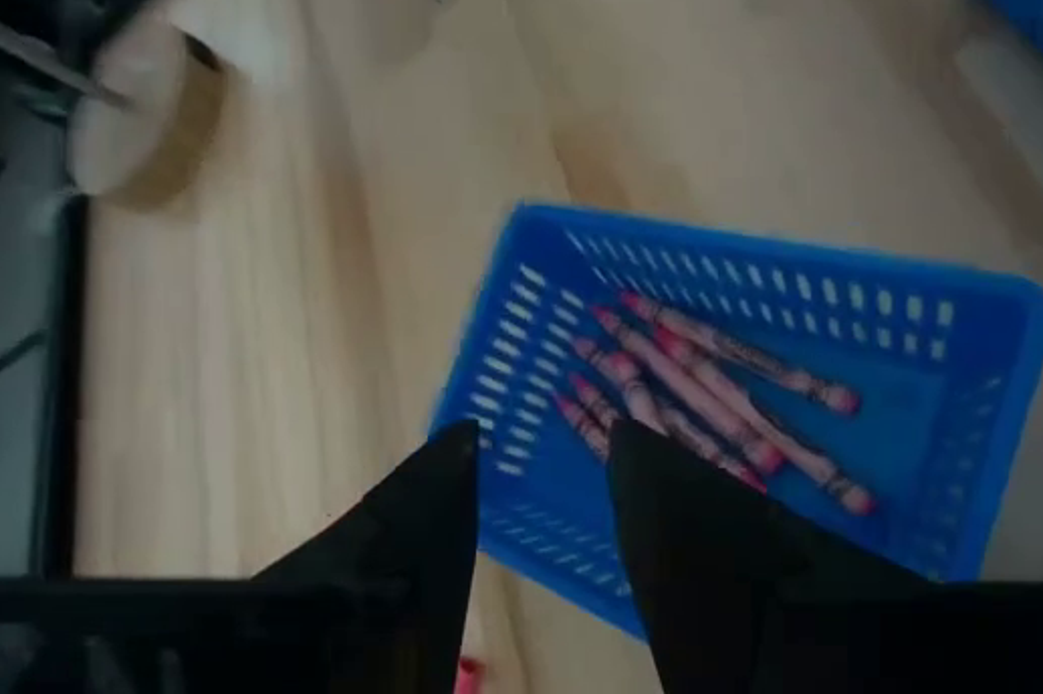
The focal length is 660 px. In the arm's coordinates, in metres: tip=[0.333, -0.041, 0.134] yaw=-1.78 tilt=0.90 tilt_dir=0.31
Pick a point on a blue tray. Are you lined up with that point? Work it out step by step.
Blue tray: pixel (929, 331)
Where the gripper would land, going straight down: (747, 530)
Offset right in the image ≈ 0.062 m
Offset up in the image ≈ 0.046 m
Image right, in the arm's axes = (cos(yaw), sin(yaw)) = (cos(-1.78), sin(-1.78)) = (-0.208, -0.978)
Image up, in the arm's axes = (-sin(yaw), cos(yaw)) = (0.978, -0.208)
Move = offset right × image right + offset up × image up = 0.062 × (-0.208, -0.978) + 0.046 × (0.978, -0.208) = (0.032, -0.070) m
New position = tip + move = (0.333, -0.041) + (0.032, -0.070) = (0.365, -0.111) m
Length of the move = √(0.032² + (-0.070)²) = 0.077 m
Lined up (within 0.02 m)? 0.077 ≥ 0.02, so no
